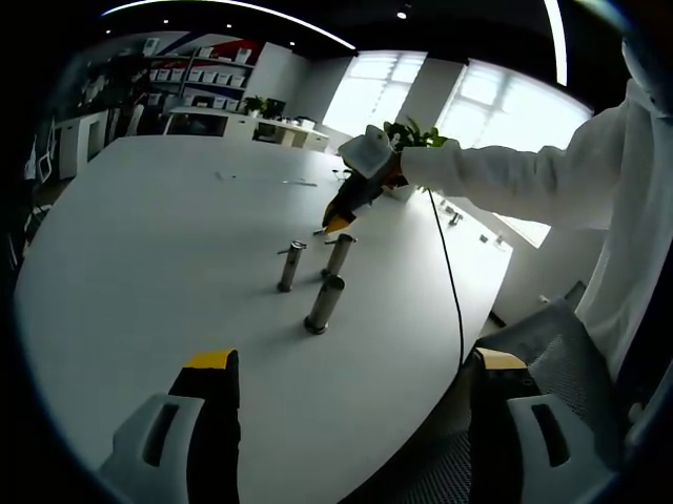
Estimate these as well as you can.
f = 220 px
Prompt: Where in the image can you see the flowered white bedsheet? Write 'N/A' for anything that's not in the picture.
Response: N/A

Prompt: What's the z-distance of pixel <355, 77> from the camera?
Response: about 316.7 cm

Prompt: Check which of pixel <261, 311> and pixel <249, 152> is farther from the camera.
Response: pixel <249, 152>

